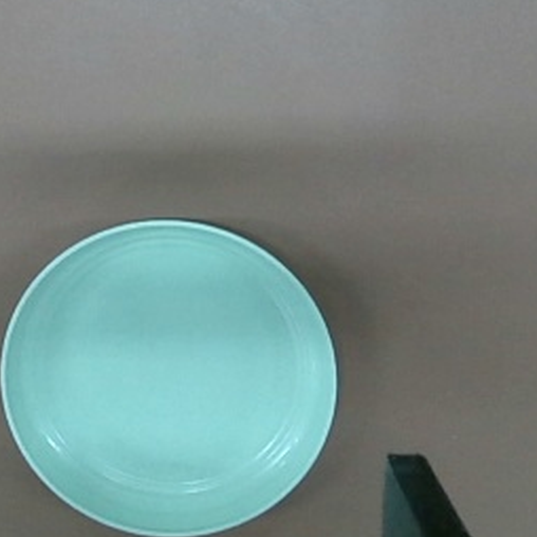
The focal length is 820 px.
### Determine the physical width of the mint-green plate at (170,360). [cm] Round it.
20

